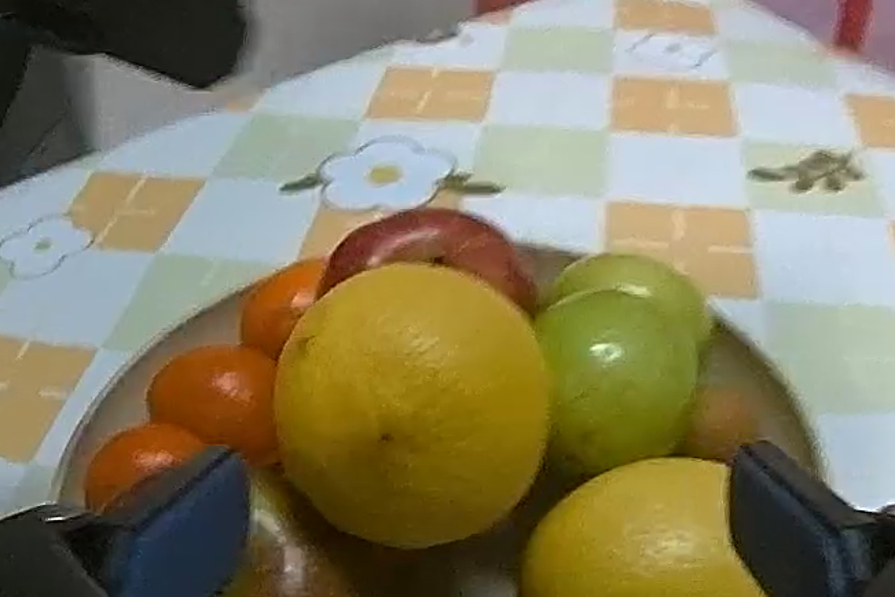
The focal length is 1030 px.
Query: Suppose this picture is shown in a mirrored, selfie-style preview. Does the green apple @ column 622, row 359 appear on the left or right side of the lemon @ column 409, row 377?
Result: Left.
Query: If the picture were rotated 90 degrees clockwise, would the lemon appear below or above the green apple @ column 622, row 359?
Result: Above.
Query: If a function returns true when its first argument is farther from the camera, does `check(the lemon, the red apple @ column 432, row 234)` return true?
Result: No.
Query: If an ultrasonic sensor beside the lens pinged both, which echo would return last: the red apple @ column 432, row 234 or the lemon?
Result: The red apple.
